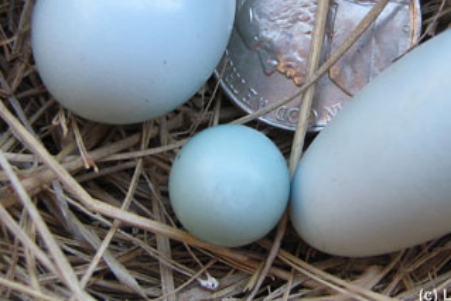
The span of the tiny blue egg near (229, 185) from edge to edge is 0.011 meters.
Seen from the camera, the white oblong egg near (443, 136) lies at a depth of 0.095 meters.
Relative to the camera, the round bluebird egg near (135, 19) sits at a depth of 0.099 meters.
